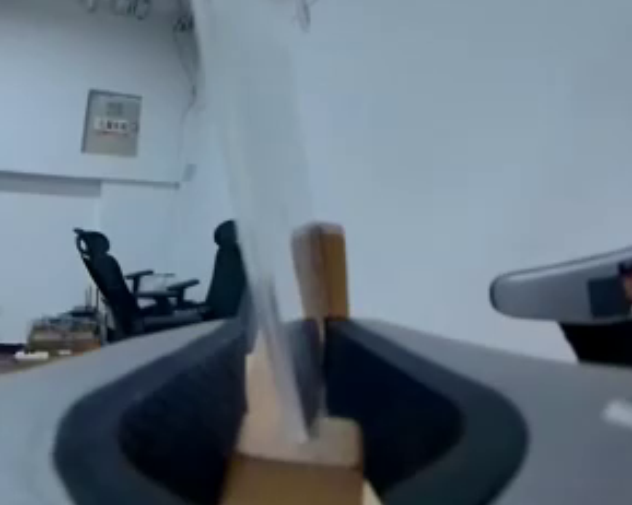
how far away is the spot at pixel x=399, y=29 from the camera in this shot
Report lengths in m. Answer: Roughly 0.894 m.
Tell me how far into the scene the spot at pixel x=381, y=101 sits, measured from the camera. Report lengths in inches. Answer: The camera is 39.4 in from the spot at pixel x=381, y=101.
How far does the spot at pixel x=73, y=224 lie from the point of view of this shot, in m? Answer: It's about 2.171 m away.
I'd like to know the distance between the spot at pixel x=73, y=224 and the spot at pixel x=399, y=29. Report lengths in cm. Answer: Somewhere around 257.2 cm.
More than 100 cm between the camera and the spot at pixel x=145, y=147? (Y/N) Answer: Y
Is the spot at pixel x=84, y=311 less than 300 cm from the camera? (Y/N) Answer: Y
